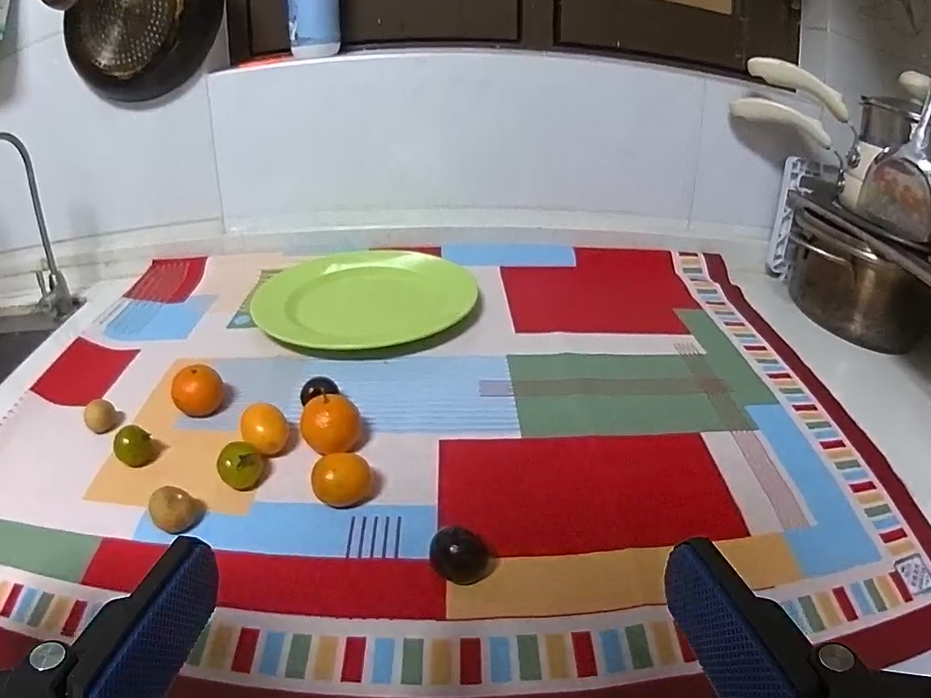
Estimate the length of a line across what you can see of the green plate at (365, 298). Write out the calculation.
Actual size ≈ 21.6 cm
Opposite edges: (253, 318), (477, 285)
Apparent size = √((477 − 253)² + (318 − 285)²) = 226 px
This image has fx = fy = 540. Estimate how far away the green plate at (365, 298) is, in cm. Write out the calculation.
Depth = focal length × actual size / apparent size = 540 × 21.6 / 226 = 51.6 cm
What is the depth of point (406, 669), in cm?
22.0
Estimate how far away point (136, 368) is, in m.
0.44
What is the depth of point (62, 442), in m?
0.35
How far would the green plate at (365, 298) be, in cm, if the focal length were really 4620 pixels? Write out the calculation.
Depth = focal length × actual size / apparent size = 4620 × 21.6 / 226 = 441.6 cm
